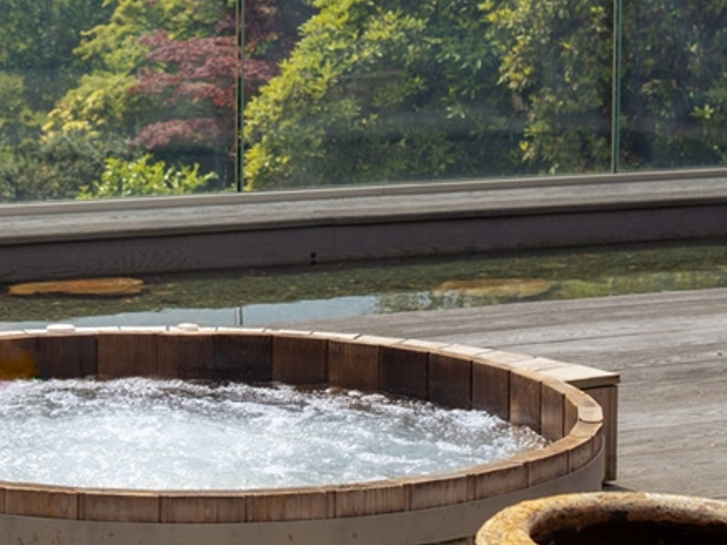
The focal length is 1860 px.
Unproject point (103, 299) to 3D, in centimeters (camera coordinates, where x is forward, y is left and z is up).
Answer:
(716, 100, -11)

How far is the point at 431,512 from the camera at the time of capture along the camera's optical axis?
3.04m

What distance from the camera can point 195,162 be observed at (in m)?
8.56

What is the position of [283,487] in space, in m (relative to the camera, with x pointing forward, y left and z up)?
(3.00, 0.13, -0.34)

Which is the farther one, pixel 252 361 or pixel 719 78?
pixel 719 78

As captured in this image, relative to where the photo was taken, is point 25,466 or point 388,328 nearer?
point 25,466

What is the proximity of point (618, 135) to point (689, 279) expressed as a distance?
6.24 feet

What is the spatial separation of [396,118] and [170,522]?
6.17m

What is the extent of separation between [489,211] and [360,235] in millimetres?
618

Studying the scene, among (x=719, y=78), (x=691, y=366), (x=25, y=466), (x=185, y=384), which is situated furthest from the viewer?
(x=719, y=78)

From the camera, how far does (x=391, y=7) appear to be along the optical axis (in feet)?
29.1

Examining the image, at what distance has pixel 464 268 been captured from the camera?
7.89 metres

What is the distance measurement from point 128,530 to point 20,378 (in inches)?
47.2

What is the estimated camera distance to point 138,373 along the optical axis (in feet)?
13.5

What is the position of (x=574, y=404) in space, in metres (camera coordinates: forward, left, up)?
(3.56, -0.39, -0.25)

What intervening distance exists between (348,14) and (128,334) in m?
4.84

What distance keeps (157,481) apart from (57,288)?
158 inches

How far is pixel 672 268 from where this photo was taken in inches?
319

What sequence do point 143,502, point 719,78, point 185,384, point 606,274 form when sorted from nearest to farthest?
point 143,502 → point 185,384 → point 606,274 → point 719,78

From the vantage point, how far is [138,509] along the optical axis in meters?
2.88

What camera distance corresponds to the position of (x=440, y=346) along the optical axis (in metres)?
4.02

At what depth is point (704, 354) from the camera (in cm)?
546

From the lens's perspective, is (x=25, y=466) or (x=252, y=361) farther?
(x=252, y=361)
